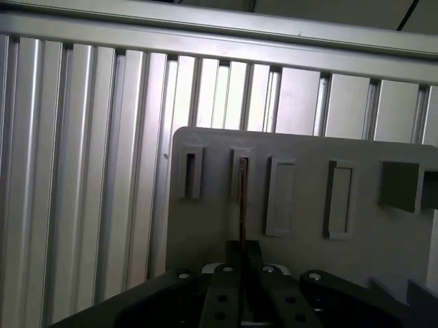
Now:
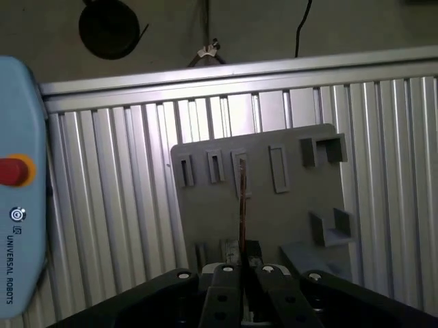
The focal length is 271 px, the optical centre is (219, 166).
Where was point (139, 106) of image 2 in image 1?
[140, 54]
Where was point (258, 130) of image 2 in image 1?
[317, 132]
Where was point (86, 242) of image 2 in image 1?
[11, 248]
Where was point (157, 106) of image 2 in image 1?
[168, 59]
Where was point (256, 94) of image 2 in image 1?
[327, 77]
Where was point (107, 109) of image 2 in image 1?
[89, 47]
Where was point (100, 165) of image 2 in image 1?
[60, 133]
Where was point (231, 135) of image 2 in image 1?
[275, 130]
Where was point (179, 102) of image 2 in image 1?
[205, 61]
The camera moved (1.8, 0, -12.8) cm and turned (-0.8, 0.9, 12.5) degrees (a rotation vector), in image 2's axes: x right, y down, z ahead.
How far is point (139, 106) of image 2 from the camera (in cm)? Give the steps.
In image 1: (140, 54)
Lens distortion: small
With the camera's turn undone = (140, 54) rotated by (0.8, -0.9, -12.5) degrees = (112, 69)
Parallax in y = 69 - 106 = -37 px
Pixels from centre = 69 - 166 = -97 px
Depth = (focal length * move down - pixels from centre * move ahead) / parallax = (271 * 0 - (-97) * (-12.8)) / (-37) = (0 - 1241.6) / (-37) = -1241.6 / (-37) = 33.6 cm
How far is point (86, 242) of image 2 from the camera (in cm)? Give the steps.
In image 1: (11, 248)
Lens distortion: small
With the camera's turn undone = (11, 248) rotated by (0.8, -0.9, -12.5) degrees = (28, 289)
Parallax in x = 28 - 86 = -58 px
Pixels from centre = 28 - 219 = -191 px
Depth = (focal length * move right - pixels from centre * move ahead) / parallax = (271 * 1.8 - (-191) * (-12.8)) / (-58) = (487.8 - 2444.8) / (-58) = -1957 / (-58) = 33.7 cm
